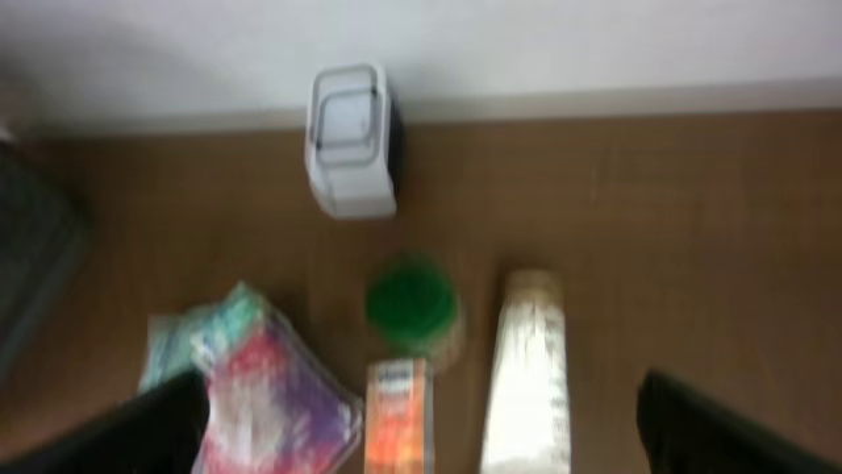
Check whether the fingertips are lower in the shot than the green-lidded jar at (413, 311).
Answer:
yes
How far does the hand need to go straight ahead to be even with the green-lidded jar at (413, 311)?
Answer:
189 millimetres
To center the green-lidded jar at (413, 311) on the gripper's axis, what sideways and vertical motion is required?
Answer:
4 millimetres left, 109 millimetres down
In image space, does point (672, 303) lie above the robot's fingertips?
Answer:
yes
